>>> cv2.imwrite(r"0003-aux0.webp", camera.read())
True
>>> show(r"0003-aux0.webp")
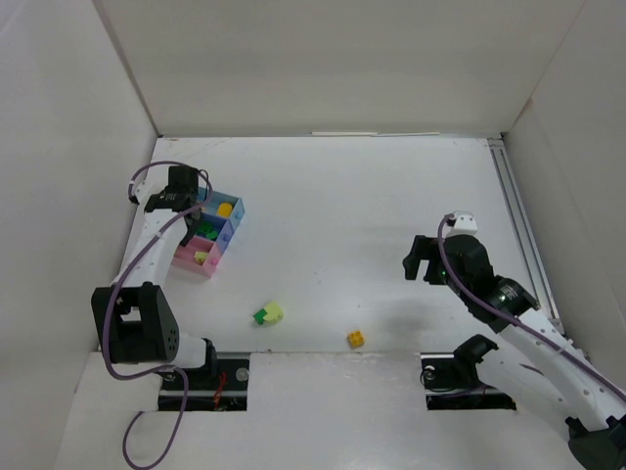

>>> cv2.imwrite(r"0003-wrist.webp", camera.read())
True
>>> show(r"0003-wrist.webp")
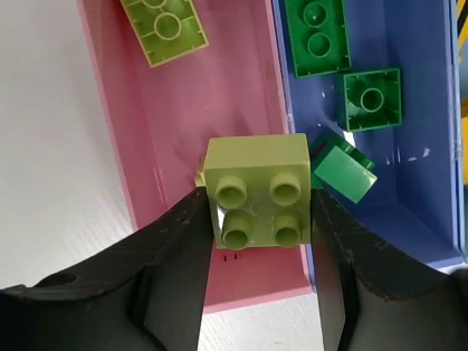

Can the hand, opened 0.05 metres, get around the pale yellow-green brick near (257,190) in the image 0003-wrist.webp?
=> Yes.
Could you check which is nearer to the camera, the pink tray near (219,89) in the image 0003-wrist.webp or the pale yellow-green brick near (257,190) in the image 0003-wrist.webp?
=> pale yellow-green brick
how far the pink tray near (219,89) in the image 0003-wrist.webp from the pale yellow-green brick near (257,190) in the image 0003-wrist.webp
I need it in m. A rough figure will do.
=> 0.12
